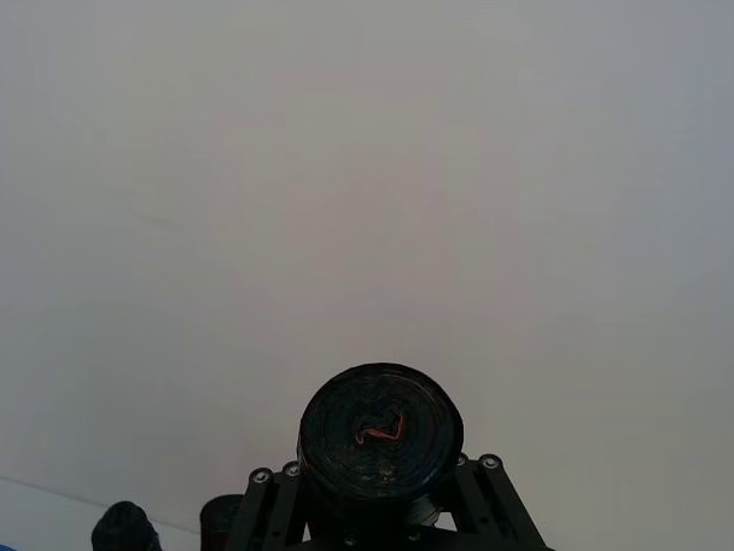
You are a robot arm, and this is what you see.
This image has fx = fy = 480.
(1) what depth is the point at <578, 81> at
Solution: 308 mm
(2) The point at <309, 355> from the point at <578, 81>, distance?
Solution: 298 mm
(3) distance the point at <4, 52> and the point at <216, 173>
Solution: 224 mm
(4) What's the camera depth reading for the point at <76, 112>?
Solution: 413 mm
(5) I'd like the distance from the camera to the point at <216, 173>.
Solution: 397 mm
